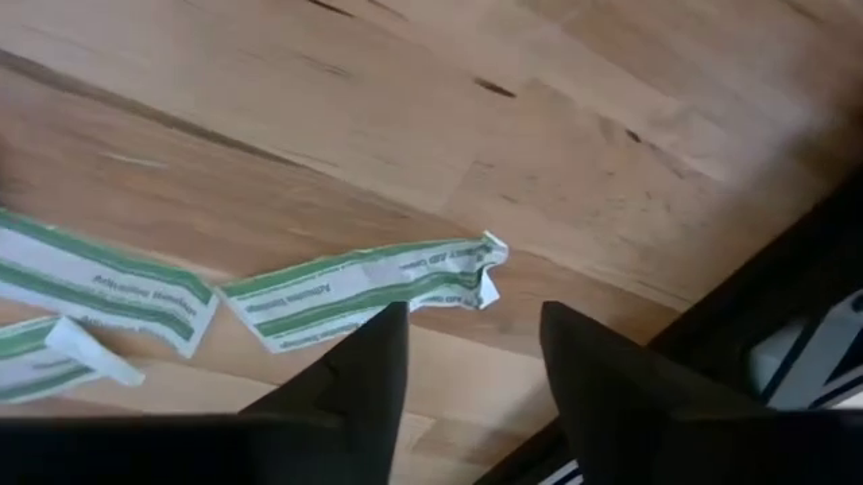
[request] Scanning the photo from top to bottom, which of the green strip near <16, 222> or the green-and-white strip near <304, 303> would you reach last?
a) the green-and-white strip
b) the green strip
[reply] a
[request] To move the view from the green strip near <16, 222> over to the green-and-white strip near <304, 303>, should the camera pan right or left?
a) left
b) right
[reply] b
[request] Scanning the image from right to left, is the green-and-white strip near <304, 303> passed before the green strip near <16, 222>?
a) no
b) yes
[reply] b
